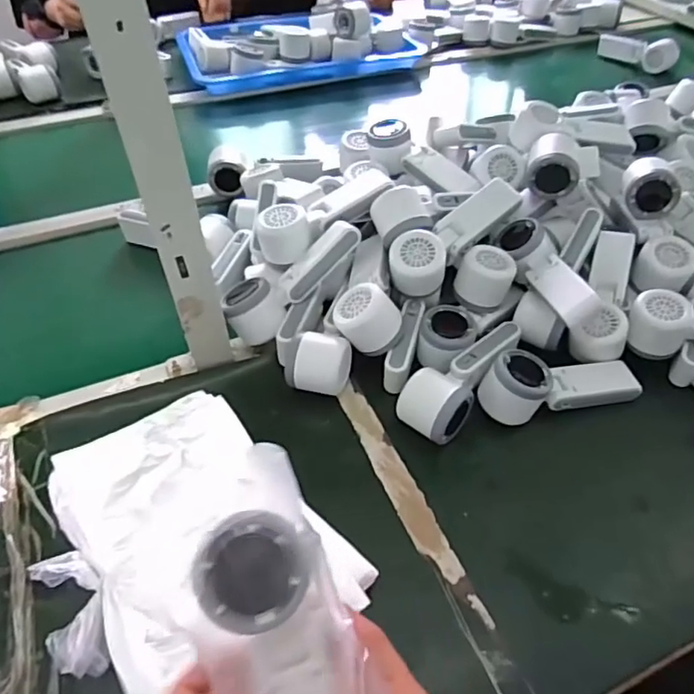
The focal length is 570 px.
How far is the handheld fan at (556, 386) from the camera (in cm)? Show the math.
Opposite edges: (477, 398), (626, 365)
True size ≈ 15.1 cm
Size in pixels = √((626 - 477)² + (398 - 365)²) = 153 px
Distance from the camera = focal length × true size / size in pixels = 570 × 15.1 / 153 = 56.3 cm
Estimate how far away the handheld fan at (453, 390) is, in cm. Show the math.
Opposite edges: (509, 321), (428, 439)
True size ≈ 14.2 cm
Size in pixels = √((509 - 428)² + (439 - 321)²) = 143 px
Distance from the camera = focal length × true size / size in pixels = 570 × 14.2 / 143 = 56.6 cm
